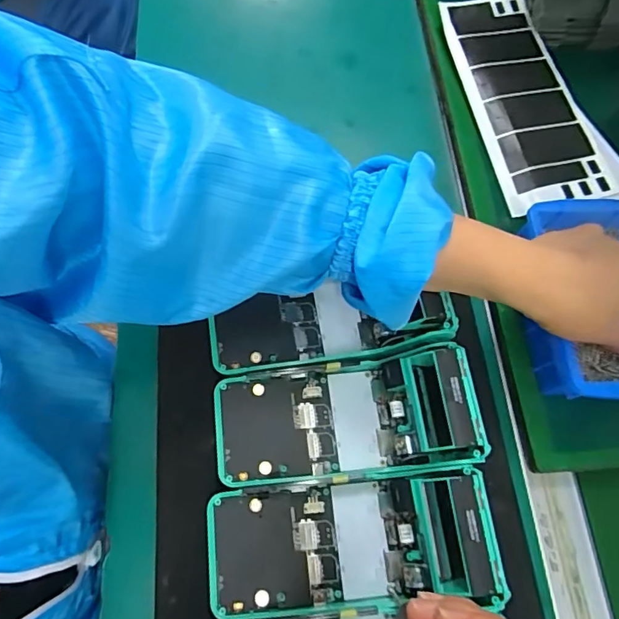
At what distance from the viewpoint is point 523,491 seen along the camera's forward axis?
0.376 m

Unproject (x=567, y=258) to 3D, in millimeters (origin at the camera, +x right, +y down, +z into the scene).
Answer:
(157, -32, 312)

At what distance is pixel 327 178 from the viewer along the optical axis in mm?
275

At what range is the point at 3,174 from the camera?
0.641 feet

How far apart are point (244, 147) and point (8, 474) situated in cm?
19.2

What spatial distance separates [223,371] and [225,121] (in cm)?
17.5

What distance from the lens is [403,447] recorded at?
33.5 centimetres

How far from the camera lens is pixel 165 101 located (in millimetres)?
268

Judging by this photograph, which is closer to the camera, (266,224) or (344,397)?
(266,224)

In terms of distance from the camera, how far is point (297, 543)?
0.326 m

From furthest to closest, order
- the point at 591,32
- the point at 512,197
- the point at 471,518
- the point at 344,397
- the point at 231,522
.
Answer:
the point at 591,32 → the point at 512,197 → the point at 344,397 → the point at 231,522 → the point at 471,518

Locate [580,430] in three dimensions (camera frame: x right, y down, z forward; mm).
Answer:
(203, 90, 387)

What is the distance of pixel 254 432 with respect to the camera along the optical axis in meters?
0.343

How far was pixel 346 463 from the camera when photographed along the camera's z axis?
346mm

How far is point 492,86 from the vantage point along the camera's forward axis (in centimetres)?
47.7

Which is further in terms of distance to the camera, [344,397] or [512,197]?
[512,197]

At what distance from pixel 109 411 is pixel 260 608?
0.167m

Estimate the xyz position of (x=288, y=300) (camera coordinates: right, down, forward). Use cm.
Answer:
(-1.7, -0.7, 38.2)

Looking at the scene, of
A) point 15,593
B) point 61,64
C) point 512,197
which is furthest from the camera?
point 512,197

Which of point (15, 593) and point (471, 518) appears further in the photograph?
point (471, 518)

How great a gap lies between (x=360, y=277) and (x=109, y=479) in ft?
0.780

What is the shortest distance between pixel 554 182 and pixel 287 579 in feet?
1.259

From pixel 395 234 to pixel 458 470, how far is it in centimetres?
14.9
